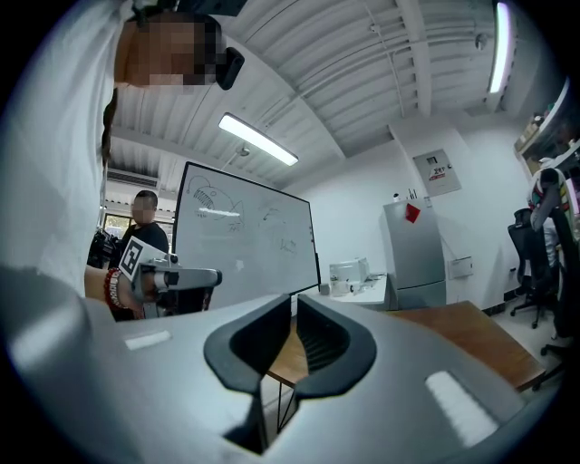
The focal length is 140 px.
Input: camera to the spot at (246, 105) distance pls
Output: It's 133 centimetres away.
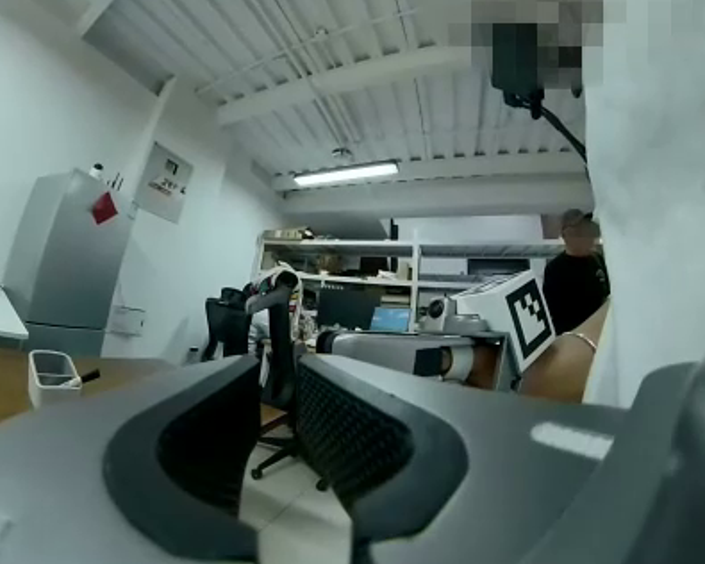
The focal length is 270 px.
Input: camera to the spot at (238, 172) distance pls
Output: It's 291 centimetres away.
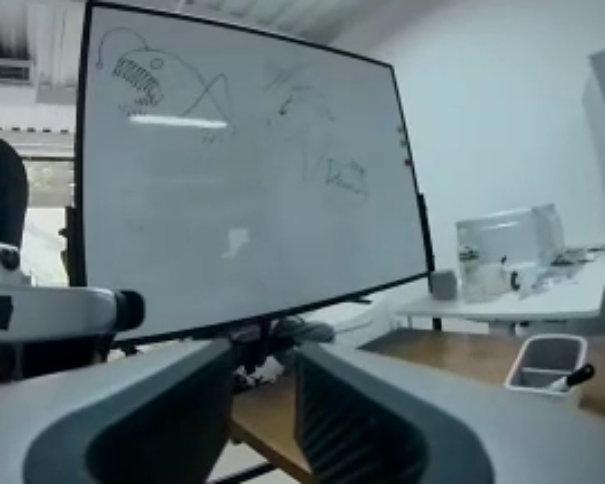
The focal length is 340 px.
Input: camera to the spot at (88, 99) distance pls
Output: It's 68 centimetres away.
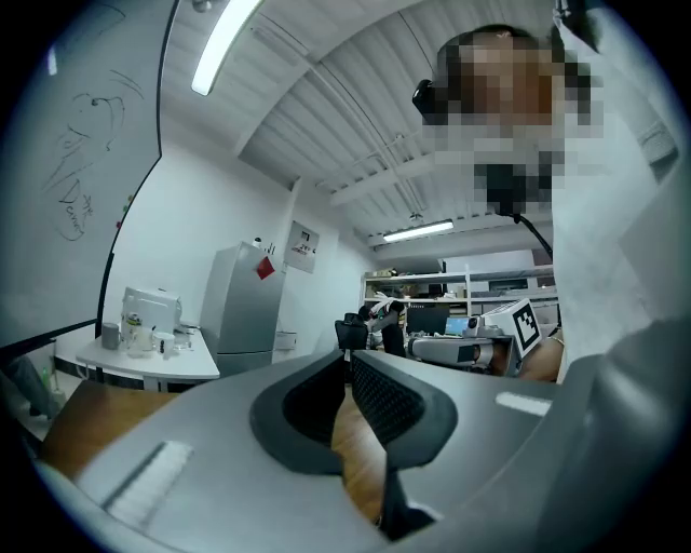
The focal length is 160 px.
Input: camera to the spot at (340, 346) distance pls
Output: It's 219 centimetres away.
